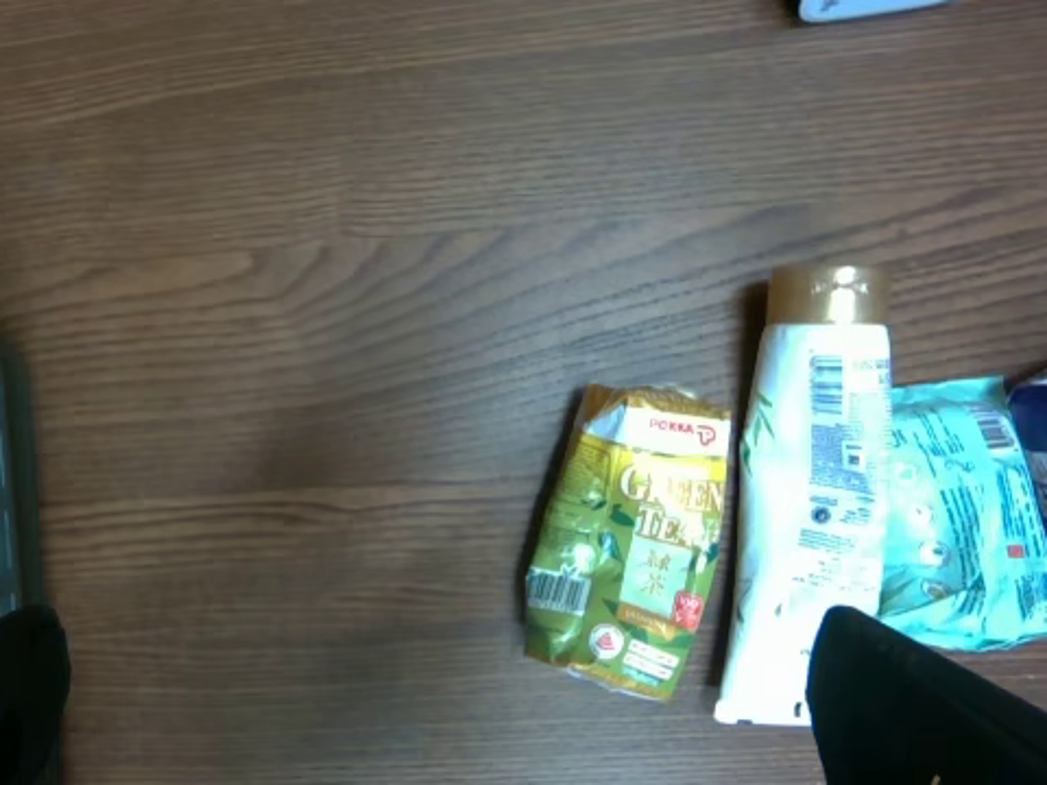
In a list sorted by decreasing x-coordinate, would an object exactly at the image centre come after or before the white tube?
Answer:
After.
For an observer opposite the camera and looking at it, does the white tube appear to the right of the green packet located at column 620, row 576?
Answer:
No.
